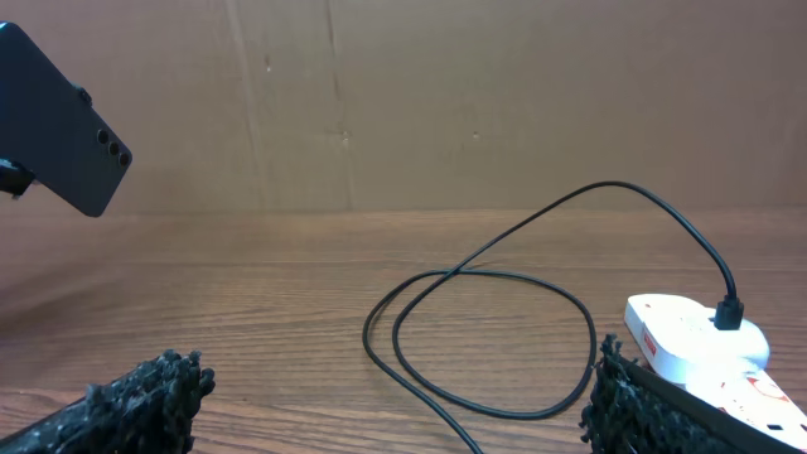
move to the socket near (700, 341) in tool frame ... Right: 200 mm, down: 112 mm, forward: 145 mm.
